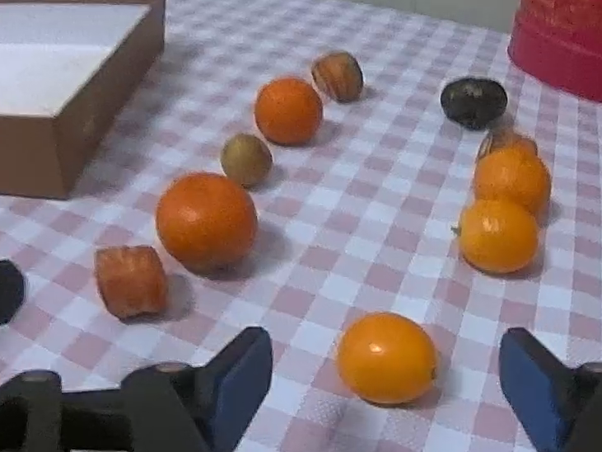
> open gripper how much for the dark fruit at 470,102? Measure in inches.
1.6 inches
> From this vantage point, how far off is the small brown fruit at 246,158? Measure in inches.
11.4 inches
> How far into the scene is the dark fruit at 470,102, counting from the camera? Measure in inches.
14.7 inches
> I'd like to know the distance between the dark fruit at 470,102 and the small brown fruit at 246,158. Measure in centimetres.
15.0 centimetres
